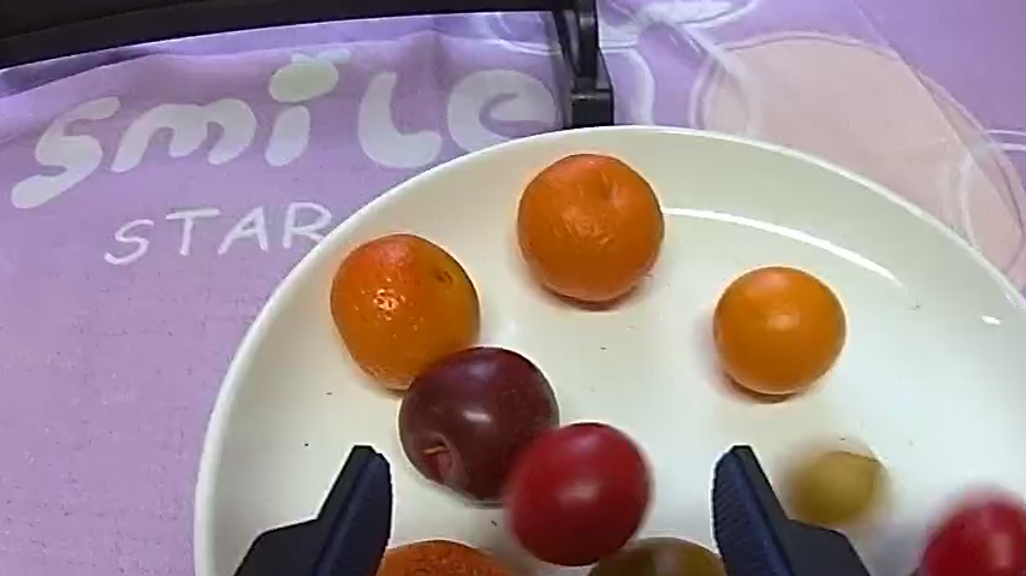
the orange fruit at (591,214) grip opening (centimetres) ... 4.4
the orange fruit at (591,214) to the dark fruit at (476,410) dist (centimetres) ... 7.5
which farther the white plate vs the dark fruit at (476,410) ... white plate
